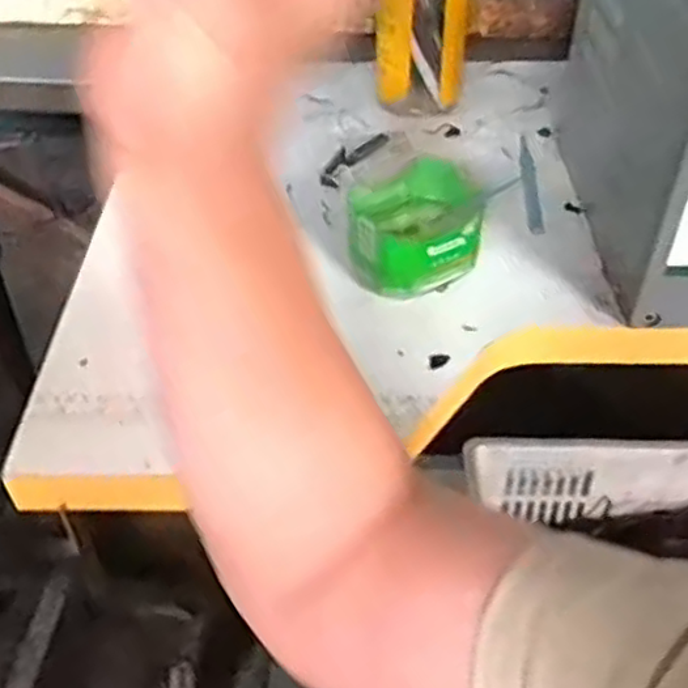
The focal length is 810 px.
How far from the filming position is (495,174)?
2.354 feet

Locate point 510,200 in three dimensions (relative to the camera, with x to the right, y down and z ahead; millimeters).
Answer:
(144, -124, 690)

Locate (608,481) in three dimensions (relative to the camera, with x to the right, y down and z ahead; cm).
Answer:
(36.9, 19.1, 114.2)

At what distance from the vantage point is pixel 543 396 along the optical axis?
3.447 ft

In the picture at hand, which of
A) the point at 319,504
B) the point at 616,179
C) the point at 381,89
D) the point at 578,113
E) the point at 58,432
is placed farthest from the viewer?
the point at 381,89

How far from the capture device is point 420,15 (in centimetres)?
72.4

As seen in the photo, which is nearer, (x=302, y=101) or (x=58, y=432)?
(x=58, y=432)

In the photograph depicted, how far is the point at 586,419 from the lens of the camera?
1065 millimetres

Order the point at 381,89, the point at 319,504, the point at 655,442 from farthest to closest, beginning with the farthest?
the point at 655,442 → the point at 381,89 → the point at 319,504

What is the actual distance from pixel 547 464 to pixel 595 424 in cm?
9.1

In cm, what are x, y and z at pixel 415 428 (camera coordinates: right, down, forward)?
(4.6, 5.4, 53.1)

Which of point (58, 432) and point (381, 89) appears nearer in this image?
point (58, 432)

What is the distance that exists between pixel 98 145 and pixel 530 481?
38.90 inches

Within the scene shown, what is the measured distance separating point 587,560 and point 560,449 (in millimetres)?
824

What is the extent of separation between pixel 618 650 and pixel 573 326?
357mm

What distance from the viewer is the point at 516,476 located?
112.9 cm

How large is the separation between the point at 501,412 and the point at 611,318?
0.495 m

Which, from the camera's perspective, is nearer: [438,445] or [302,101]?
[302,101]

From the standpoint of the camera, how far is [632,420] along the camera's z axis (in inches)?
41.71

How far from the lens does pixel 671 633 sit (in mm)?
259

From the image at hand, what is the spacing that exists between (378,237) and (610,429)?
2.078 feet

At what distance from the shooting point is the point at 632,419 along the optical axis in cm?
105.8

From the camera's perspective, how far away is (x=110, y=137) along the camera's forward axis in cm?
23.2
